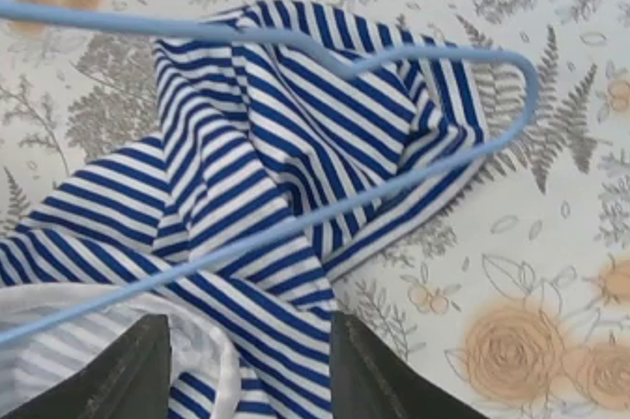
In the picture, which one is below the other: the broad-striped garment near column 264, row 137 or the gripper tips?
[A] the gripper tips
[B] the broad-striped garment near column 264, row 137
[A]
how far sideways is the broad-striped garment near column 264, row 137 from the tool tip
right 0.2 inches
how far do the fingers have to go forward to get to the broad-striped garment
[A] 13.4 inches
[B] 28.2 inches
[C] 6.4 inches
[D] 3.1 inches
[C]
